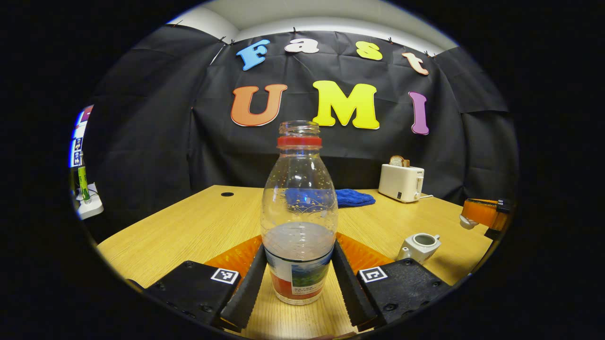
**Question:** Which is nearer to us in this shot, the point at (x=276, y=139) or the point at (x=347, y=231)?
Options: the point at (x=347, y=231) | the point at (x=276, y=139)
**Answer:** the point at (x=347, y=231)

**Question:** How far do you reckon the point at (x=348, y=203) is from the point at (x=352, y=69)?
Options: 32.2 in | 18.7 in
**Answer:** 32.2 in

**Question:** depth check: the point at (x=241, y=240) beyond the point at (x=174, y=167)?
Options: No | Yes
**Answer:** No

